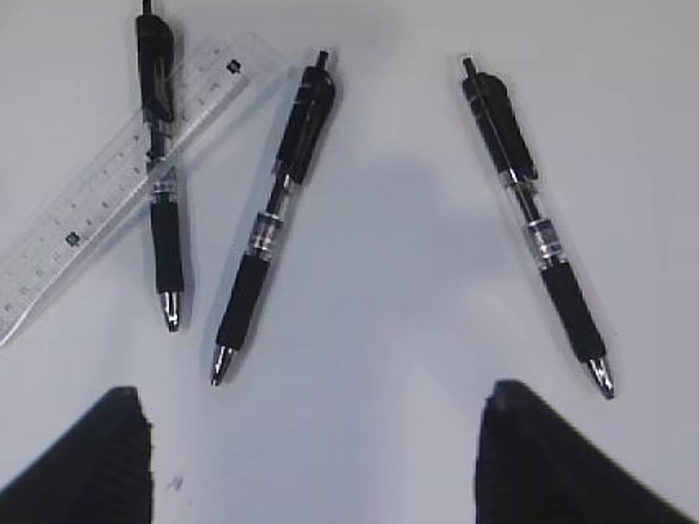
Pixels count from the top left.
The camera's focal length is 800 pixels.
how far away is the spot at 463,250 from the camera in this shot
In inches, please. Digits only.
13

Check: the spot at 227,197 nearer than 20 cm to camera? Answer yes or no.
no

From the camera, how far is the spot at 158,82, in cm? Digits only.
34

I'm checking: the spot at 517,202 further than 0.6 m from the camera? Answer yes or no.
no

